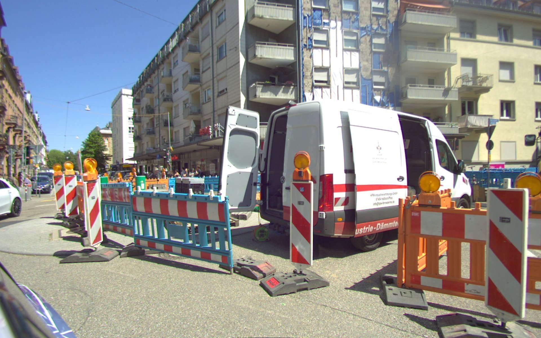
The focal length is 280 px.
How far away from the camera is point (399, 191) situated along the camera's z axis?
444 cm

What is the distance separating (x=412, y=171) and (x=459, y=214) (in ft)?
7.74

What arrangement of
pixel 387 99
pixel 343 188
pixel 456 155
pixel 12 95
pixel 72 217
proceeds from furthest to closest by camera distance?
1. pixel 12 95
2. pixel 72 217
3. pixel 456 155
4. pixel 387 99
5. pixel 343 188

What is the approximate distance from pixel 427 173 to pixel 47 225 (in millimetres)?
8611

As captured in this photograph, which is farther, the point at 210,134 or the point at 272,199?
the point at 210,134

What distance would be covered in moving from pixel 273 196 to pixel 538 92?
99.8ft

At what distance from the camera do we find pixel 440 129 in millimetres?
6056

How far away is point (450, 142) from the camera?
5.93 metres

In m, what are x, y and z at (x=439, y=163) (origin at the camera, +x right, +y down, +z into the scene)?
(3.70, -0.10, 5.99)

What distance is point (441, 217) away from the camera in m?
5.83

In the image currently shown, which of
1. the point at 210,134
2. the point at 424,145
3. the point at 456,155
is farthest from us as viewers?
the point at 210,134

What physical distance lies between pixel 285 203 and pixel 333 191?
232cm

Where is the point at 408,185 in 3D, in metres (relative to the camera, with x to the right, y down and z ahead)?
(2.33, 0.28, 4.63)

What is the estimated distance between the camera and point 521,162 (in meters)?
23.6

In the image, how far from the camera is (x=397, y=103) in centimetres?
476

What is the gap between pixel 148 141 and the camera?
1669 inches

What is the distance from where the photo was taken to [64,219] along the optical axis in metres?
7.70

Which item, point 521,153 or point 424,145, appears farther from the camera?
point 521,153

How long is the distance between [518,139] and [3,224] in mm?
32682

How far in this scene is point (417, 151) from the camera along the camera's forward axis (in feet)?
16.0

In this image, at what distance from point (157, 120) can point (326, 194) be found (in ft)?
127

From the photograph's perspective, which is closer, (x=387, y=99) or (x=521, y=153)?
(x=387, y=99)

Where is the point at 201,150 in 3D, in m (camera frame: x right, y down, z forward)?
(-6.27, -1.67, 27.03)
